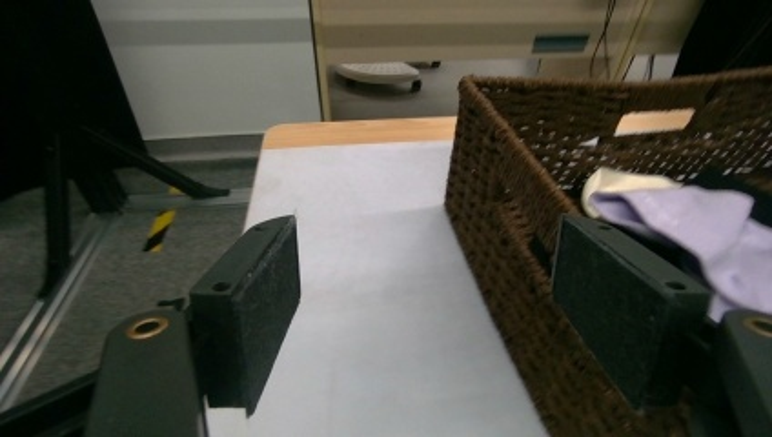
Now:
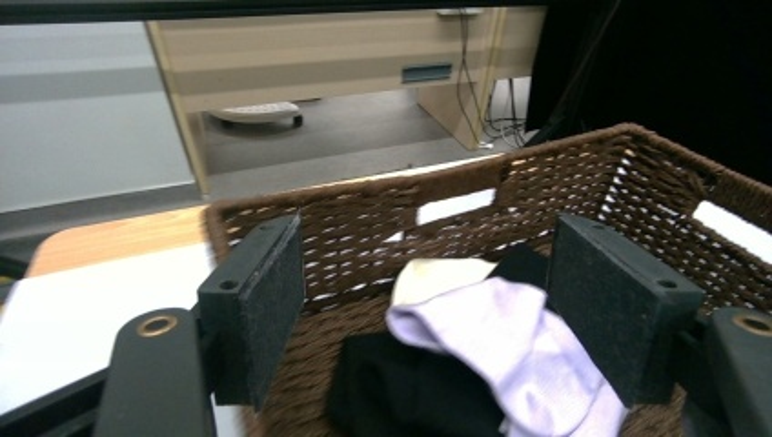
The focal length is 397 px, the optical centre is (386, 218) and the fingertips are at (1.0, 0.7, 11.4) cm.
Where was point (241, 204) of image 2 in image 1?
[488, 81]
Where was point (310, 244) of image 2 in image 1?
[523, 133]
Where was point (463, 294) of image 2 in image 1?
[662, 193]
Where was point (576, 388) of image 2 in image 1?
out of view
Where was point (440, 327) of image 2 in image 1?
[645, 210]
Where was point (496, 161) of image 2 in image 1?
[706, 79]
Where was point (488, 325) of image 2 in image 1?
[691, 217]
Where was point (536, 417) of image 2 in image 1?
[743, 294]
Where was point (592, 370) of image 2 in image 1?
out of view
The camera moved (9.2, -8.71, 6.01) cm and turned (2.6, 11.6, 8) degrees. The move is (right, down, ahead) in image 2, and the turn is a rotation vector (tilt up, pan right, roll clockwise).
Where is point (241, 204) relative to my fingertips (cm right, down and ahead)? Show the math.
Match in image 1: (488, 81)
Lens distortion: small
With the camera's turn undone = (488, 81) rotated by (-2.6, -11.6, -8) degrees = (387, 97)
Disparity in x = 387 - 241 = 146 px
Pixels from centre = 387 - 386 = 1 px
Depth = (focal length × move right - pixels from centre × move ahead) / disparity = (397 × 9.2 - 1 × 6.01) / 146 = (3652.4 - 6.01) / 146 = 3646.39 / 146 = 25.0 cm
Right of the camera = (x - centre x) × depth / focal length = (241 - 386) × 25.0 / 397 = -9.1 cm
Down from the camera = (y - centre y) × depth / focal length = (204 - 218) × 25.0 / 397 = -0.9 cm
From the fingertips = (right, down, depth) - fingertips = (-9.1, -0.9, 25.0) - (1.0, 0.7, 11.4) = (-10.1, -1.6, 13.6) cm
Is that point where the fingertips would close? no
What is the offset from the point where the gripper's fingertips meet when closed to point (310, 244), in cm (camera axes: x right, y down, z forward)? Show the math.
Match in image 1: (523, 133)
Lens distortion: small
With the camera's turn undone = (523, 133) rotated by (-2.6, -11.6, -8) degrees = (426, 143)
Disparity in x = 426 - 310 = 116 px
Pixels from centre = 426 - 386 = 40 px
Depth = (focal length × move right - pixels from centre × move ahead) / disparity = (397 × 9.2 - 40 × 6.01) / 116 = (3652.4 - 240.4) / 116 = 3412 / 116 = 29.4 cm
Right of the camera = (x - centre x) × depth / focal length = (310 - 386) × 29.4 / 397 = -5.6 cm
Down from the camera = (y - centre y) × depth / focal length = (244 - 218) × 29.4 / 397 = 1.9 cm
From the fingertips = (right, down, depth) - fingertips = (-5.6, 1.9, 29.4) - (1.0, 0.7, 11.4) = (-6.6, 1.2, 18.0) cm
Is that point where the fingertips would close? no
